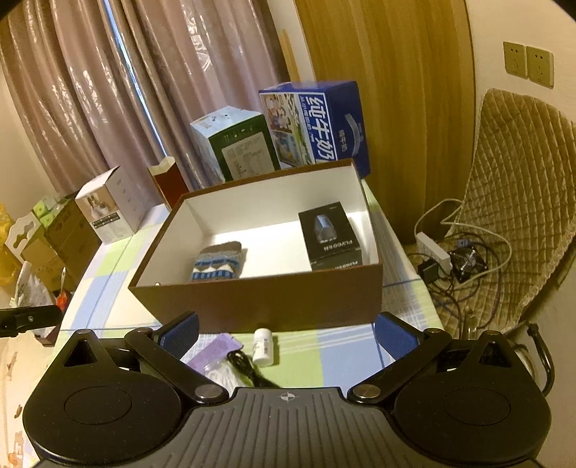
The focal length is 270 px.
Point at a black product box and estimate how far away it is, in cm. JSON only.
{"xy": [333, 246], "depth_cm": 39.7}
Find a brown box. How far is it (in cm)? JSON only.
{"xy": [277, 293], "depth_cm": 30.2}
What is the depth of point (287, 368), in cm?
32.3
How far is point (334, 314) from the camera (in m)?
0.325
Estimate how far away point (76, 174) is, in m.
1.405
